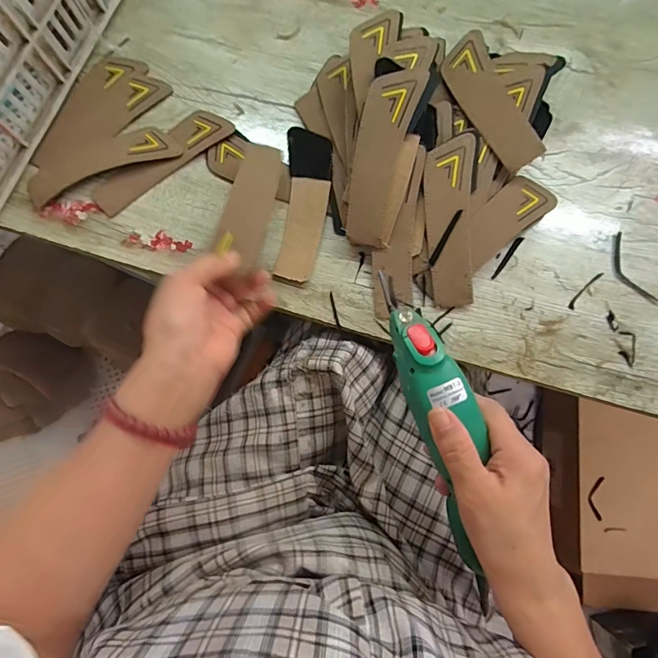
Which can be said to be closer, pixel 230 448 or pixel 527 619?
pixel 527 619

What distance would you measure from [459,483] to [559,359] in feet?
0.662

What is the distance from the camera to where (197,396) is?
30.1 centimetres

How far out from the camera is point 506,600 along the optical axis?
24.9 centimetres

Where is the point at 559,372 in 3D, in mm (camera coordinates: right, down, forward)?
(216, 41, 388)

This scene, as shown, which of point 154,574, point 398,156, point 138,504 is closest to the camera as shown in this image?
point 138,504

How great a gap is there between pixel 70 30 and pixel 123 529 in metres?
0.494

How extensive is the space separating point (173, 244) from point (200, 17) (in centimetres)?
27.6

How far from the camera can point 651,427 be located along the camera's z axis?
754 mm

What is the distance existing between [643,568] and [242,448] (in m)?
0.808

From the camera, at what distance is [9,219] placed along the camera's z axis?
416 millimetres

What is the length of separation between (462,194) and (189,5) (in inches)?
15.25

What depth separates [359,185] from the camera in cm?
38.2

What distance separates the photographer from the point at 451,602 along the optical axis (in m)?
0.372

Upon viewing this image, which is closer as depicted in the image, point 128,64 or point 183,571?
point 183,571

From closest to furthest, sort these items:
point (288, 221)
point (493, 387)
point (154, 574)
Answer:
point (154, 574), point (288, 221), point (493, 387)

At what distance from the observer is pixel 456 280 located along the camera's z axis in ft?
1.275

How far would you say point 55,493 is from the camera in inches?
10.31

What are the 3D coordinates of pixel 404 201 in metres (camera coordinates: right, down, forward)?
(0.070, -0.119, 0.386)

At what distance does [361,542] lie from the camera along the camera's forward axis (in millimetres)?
330

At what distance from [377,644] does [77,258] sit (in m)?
0.658

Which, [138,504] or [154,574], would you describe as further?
[154,574]

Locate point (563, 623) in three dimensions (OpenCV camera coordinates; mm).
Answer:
(139, 174, 246)
